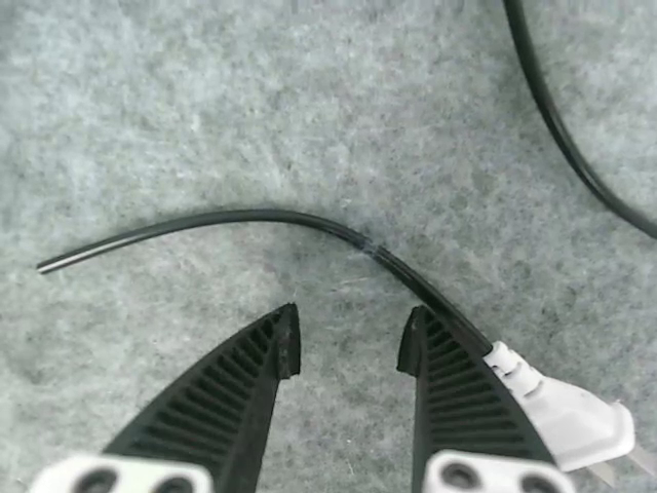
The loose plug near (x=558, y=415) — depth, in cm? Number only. 12.3
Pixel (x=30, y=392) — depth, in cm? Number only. 12.7
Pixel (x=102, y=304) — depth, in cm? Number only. 12.5
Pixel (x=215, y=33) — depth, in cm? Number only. 11.9
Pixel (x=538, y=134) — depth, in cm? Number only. 12.8
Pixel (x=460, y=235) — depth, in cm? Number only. 12.9
